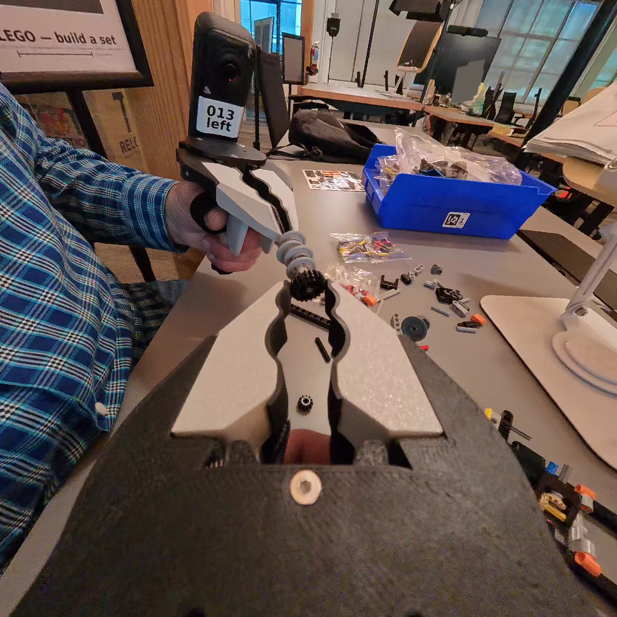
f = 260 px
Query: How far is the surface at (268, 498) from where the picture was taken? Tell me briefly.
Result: Looks like 48 mm.
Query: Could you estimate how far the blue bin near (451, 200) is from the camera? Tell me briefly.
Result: 456 mm, roughly.
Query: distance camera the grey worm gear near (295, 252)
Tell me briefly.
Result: 158 mm.
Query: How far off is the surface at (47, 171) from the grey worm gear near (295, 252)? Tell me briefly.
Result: About 339 mm.
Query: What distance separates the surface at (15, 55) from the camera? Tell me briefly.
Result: It's 380 mm away.
